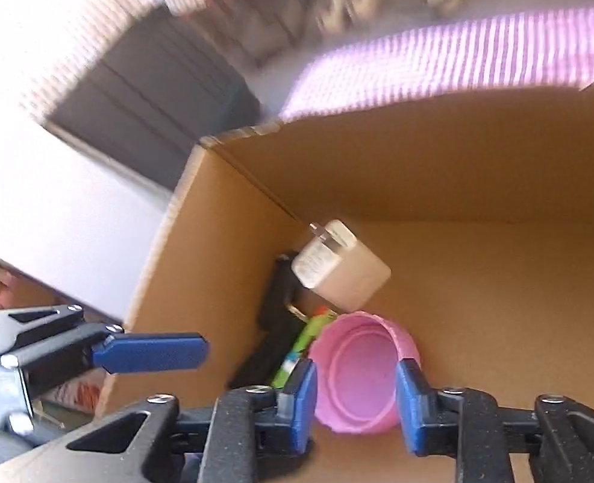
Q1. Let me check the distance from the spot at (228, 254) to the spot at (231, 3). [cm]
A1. approximately 164.4 cm

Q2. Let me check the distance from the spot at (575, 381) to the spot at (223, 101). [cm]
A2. approximately 123.0 cm

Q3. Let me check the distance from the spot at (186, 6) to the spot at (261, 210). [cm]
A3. approximately 102.6 cm

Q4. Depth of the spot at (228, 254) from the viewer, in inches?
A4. approximately 12.1 in

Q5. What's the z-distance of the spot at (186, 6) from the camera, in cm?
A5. approximately 109.4 cm

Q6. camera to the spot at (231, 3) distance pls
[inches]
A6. approximately 63.8 in

